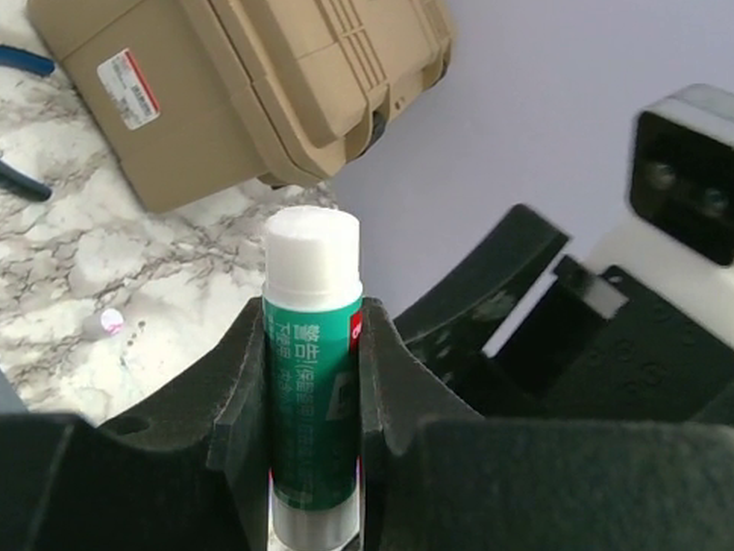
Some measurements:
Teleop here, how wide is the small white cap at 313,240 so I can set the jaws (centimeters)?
1.7

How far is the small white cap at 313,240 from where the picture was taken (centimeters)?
10.4

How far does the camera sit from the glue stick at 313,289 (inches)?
4.2

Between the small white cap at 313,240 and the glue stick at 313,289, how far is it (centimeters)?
0.9

